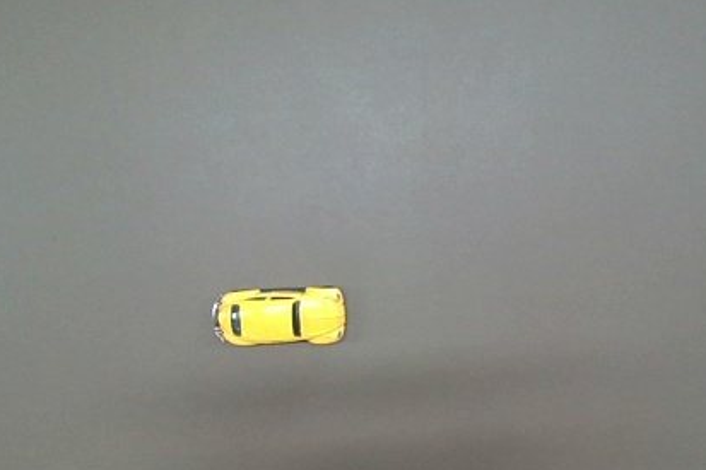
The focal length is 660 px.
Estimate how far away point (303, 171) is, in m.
0.55
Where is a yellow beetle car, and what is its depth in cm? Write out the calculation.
Pixel: (281, 315)
Edge pixels: (214, 317), (345, 314)
Size in the image = √((345 − 214)² + (317 − 314)²) = 131 px
Physical size ≈ 10.8 cm
Depth = focal length × physical size / size in the image = 660 × 10.8 / 131 = 54.4 cm
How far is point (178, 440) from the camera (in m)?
0.58
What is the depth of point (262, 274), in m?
0.56
